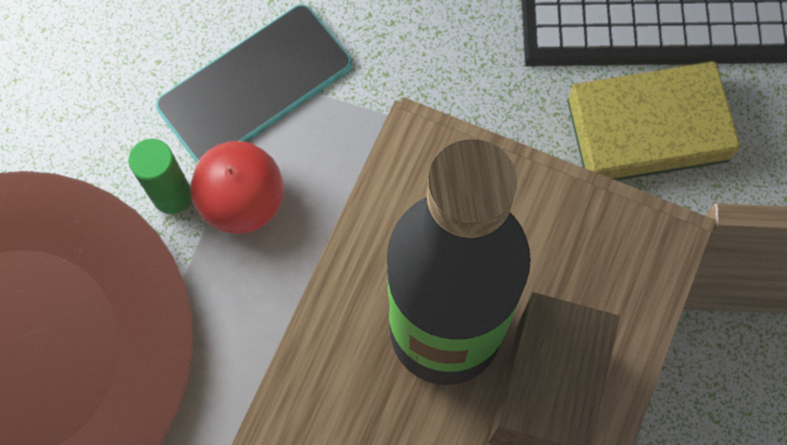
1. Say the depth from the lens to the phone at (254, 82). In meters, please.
0.839 meters
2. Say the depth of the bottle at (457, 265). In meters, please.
0.413 meters
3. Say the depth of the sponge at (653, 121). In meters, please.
0.805 meters
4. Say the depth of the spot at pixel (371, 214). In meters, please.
0.610 meters
